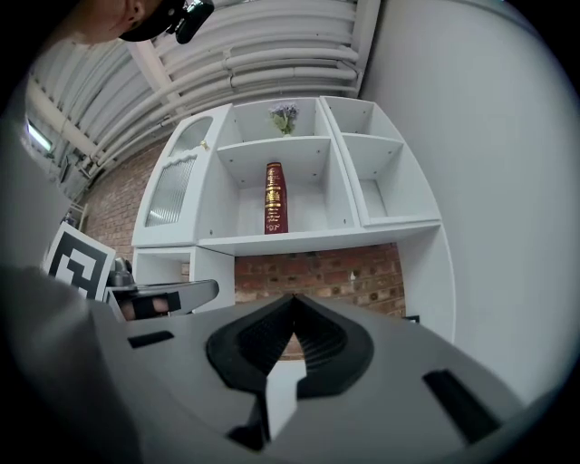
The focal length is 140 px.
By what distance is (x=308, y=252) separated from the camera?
58.6 centimetres

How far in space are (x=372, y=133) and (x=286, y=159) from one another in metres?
0.47

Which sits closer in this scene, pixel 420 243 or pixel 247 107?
pixel 420 243

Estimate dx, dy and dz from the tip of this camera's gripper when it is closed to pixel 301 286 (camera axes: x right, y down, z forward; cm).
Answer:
(4.4, 18.5, 44.1)

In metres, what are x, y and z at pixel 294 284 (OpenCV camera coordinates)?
(0.011, 0.228, 0.552)

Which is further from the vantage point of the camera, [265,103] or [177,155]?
[265,103]

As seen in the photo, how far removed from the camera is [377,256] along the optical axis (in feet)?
1.86

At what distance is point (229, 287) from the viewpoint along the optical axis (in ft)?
1.47

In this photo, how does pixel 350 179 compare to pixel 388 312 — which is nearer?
pixel 350 179

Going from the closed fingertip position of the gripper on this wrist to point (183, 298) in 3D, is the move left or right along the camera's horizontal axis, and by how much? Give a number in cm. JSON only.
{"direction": "left", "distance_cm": 10.1}

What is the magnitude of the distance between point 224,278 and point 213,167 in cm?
36.8

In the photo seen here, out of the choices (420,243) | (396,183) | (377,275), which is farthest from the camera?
(377,275)

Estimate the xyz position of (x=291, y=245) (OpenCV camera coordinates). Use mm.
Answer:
(-3, 42, 372)

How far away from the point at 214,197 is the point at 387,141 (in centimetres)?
61.6

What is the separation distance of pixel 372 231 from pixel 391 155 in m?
0.39

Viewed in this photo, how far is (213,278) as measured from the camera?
1.160 ft

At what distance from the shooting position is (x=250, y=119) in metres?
0.54

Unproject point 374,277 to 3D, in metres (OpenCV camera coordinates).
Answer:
(0.369, 0.215, 0.543)

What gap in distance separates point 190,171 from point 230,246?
282 millimetres

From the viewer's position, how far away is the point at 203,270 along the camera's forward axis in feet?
1.03

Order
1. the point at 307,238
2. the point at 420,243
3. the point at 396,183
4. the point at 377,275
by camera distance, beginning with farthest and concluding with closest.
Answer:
the point at 377,275
the point at 396,183
the point at 420,243
the point at 307,238

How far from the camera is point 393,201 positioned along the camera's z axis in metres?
0.49

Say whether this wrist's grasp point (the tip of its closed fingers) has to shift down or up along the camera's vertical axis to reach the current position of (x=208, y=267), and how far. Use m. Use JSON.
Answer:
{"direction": "down", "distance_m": 0.052}

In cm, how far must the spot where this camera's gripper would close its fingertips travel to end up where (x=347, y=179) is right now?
32.9

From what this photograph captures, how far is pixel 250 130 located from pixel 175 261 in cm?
71.1

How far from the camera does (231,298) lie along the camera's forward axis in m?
0.45

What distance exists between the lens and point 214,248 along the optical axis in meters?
0.35
